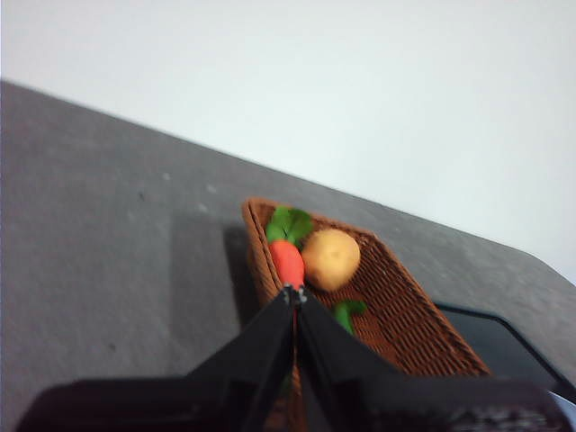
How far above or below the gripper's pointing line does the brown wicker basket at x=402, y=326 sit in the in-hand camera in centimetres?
18.1 centimeters down.
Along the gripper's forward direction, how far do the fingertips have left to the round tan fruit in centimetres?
26.4 centimeters ahead.
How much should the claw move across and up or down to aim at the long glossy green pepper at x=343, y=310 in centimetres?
Translate 4.7 centimeters to the right and 15.4 centimeters down.
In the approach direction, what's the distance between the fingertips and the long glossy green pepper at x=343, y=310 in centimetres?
About 22.8 centimeters.
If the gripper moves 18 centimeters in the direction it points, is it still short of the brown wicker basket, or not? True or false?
true
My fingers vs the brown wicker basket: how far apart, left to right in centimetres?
11.1 centimeters to the right or so.
